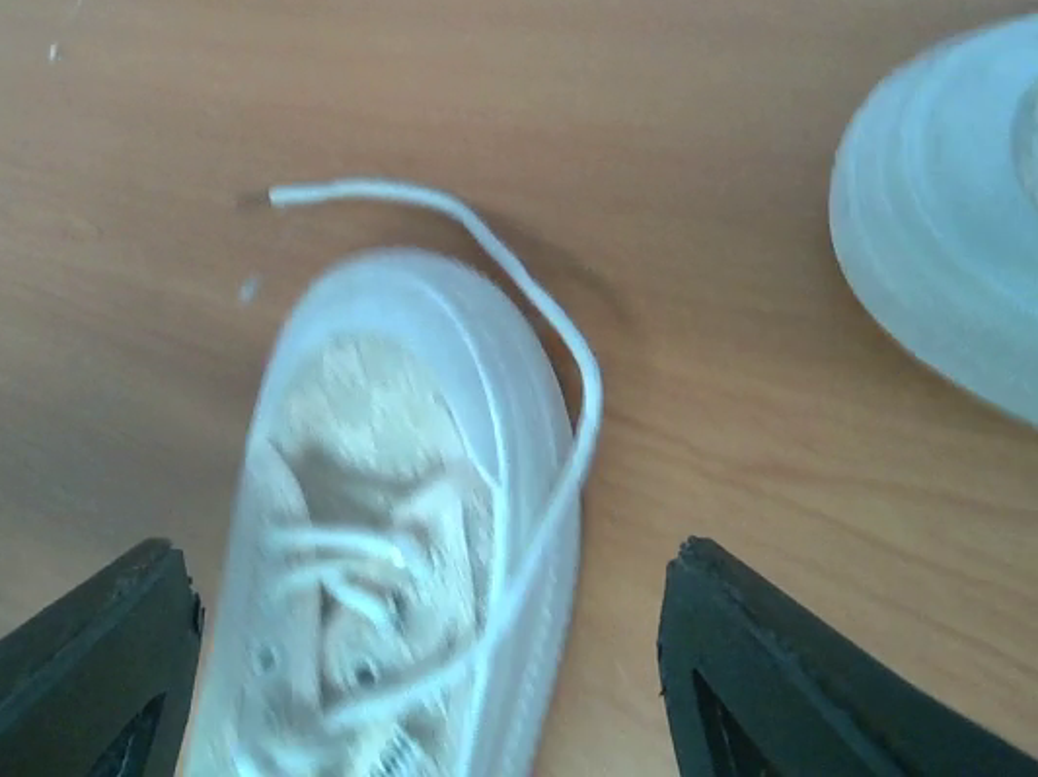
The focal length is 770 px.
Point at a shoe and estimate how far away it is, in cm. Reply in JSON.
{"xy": [402, 573], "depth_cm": 19.4}
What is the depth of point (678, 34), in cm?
25.6
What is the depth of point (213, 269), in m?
0.319
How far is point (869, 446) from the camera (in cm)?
19.9
